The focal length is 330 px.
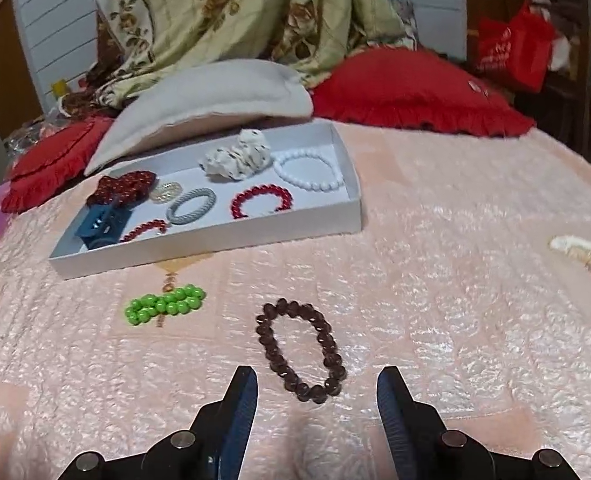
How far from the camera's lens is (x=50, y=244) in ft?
1.269

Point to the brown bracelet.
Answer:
(301, 351)

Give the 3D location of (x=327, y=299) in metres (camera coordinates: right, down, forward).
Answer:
(0.023, 0.043, 0.238)

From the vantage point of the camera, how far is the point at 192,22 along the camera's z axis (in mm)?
867

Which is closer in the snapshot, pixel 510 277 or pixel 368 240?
pixel 510 277

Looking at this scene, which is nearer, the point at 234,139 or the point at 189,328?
the point at 189,328

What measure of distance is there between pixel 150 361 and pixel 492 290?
261 millimetres

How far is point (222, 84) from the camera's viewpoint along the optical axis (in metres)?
0.510

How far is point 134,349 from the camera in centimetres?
22.6

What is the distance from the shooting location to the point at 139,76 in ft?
2.943

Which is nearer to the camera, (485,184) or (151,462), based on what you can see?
(151,462)

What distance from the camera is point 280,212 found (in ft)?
0.908

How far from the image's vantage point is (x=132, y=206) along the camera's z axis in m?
0.404

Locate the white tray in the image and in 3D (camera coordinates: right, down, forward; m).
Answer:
(212, 244), at (-0.075, 0.003, 0.294)

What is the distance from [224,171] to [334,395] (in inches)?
11.37

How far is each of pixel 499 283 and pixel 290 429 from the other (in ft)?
0.614

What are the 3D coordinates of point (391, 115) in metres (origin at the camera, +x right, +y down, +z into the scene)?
(0.148, -0.201, 0.487)

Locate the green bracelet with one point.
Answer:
(164,305)

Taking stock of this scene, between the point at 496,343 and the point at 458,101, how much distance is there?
1.363 feet

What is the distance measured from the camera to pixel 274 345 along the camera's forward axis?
210mm
